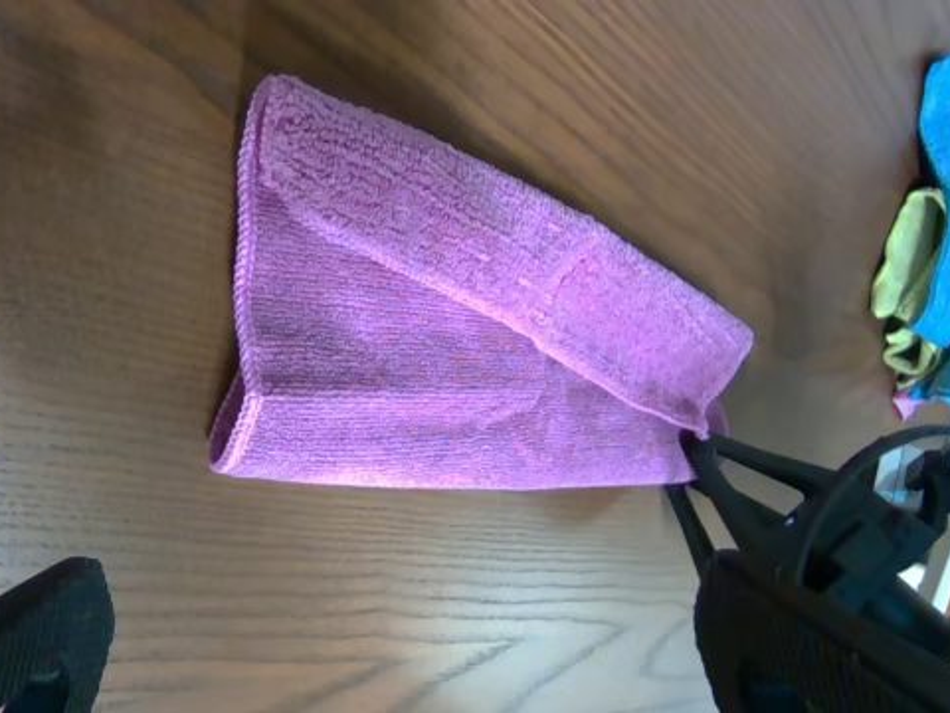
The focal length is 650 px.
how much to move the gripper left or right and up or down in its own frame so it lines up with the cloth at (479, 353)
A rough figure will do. Move 0.04m to the right and 0.04m down.
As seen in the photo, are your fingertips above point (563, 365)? No.
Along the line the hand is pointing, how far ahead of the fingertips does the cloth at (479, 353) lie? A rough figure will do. 0.16m along the approach axis.
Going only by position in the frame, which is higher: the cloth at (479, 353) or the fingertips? In the frame, the cloth at (479, 353) appears higher than the fingertips.
